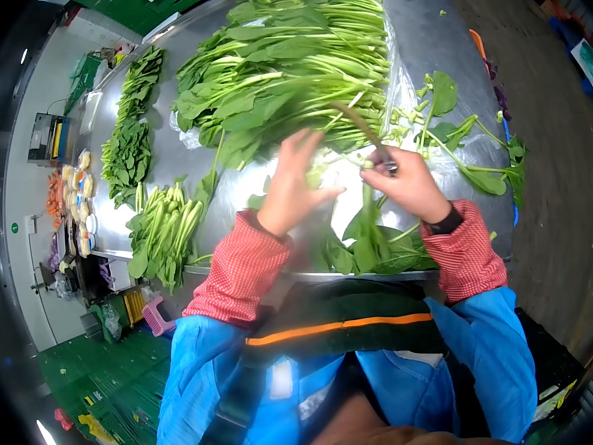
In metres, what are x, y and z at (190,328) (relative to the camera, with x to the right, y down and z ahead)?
(-0.160, 0.156, 0.286)

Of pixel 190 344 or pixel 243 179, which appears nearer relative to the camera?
pixel 190 344

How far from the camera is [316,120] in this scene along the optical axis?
45.3 cm

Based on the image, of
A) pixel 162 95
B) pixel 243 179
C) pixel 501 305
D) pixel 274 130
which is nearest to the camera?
pixel 501 305

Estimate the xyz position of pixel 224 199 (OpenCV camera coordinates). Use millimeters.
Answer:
(-201, -64, 614)

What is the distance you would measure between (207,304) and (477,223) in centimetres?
39.6

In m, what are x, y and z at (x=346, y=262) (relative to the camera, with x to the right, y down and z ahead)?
(0.110, 0.087, 0.487)

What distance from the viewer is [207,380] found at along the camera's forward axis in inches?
7.23

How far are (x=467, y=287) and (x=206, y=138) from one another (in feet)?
2.163

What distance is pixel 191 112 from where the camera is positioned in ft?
1.553

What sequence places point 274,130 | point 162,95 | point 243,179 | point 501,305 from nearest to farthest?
1. point 501,305
2. point 274,130
3. point 243,179
4. point 162,95

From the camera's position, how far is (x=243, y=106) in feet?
1.219

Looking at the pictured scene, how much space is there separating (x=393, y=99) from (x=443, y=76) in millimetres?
176

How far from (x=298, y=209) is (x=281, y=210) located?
0.075 feet

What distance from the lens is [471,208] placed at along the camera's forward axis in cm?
23.2

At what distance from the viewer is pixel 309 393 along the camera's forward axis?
15.8cm

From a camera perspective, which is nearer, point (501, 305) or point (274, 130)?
point (501, 305)

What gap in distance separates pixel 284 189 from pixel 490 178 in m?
0.450

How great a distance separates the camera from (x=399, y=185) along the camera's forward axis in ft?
0.836

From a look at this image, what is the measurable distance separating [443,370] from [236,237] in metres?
0.279

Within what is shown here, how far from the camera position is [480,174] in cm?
38.1

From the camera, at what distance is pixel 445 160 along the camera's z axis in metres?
0.412

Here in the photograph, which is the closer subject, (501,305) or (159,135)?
(501,305)
